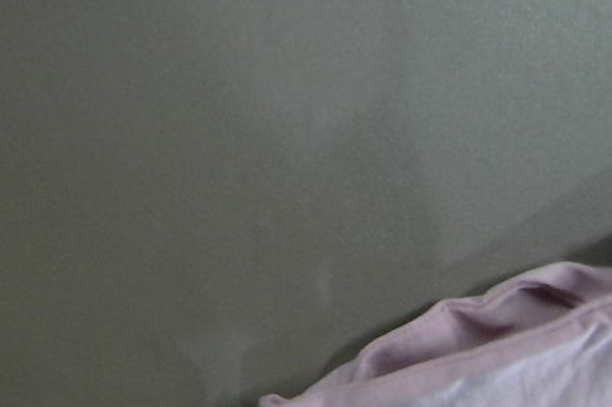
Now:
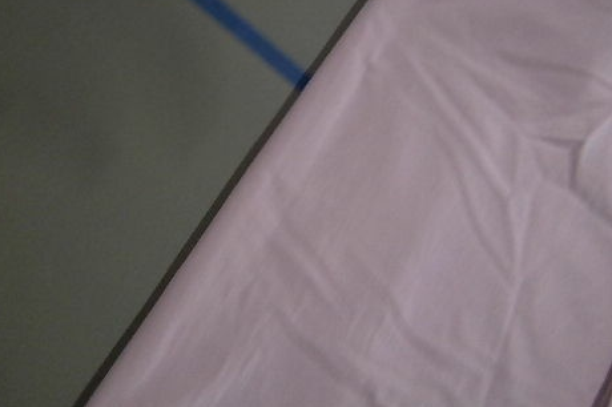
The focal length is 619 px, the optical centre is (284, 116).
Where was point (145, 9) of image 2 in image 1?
out of view
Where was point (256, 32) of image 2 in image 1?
out of view
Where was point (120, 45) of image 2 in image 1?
out of view
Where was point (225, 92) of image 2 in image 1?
out of view
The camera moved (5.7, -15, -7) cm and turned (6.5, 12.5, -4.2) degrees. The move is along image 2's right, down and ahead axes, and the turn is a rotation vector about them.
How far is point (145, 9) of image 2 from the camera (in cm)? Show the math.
In image 1: out of view, so can't triangulate
Estimated depth ≈ 26.3 cm
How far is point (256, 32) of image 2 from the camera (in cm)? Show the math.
In image 1: out of view, so can't triangulate
Estimated depth ≈ 28.2 cm
